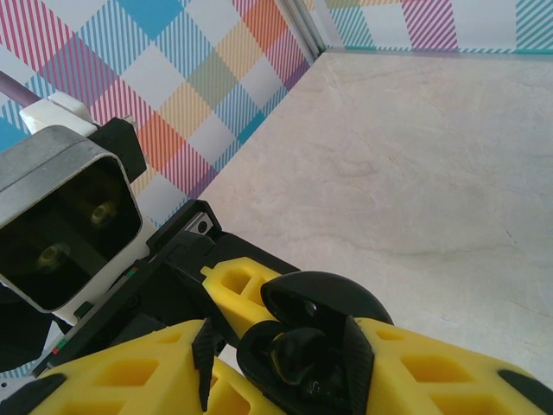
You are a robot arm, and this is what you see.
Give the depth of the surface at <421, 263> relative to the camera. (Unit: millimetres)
394 millimetres
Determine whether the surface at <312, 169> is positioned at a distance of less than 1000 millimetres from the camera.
yep
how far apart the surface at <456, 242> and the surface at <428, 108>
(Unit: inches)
9.2 inches
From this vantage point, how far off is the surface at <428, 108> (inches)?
20.3 inches
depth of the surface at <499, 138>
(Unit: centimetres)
42.6 centimetres
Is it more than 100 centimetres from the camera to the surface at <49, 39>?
nope
